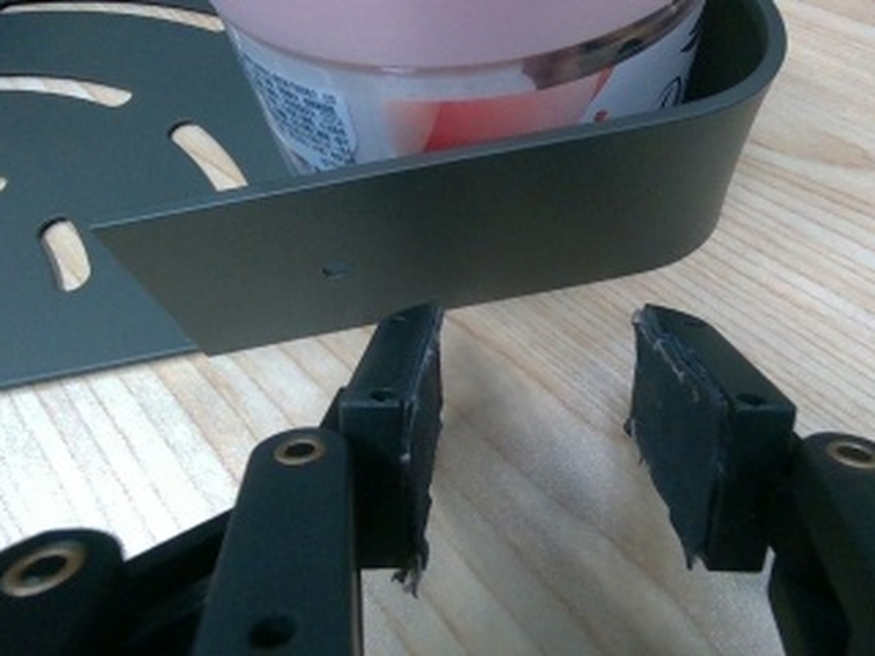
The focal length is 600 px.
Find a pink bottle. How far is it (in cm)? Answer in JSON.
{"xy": [389, 77], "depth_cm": 8.5}
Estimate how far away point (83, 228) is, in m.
0.142
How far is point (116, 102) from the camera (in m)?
0.167
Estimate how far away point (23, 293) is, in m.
0.133
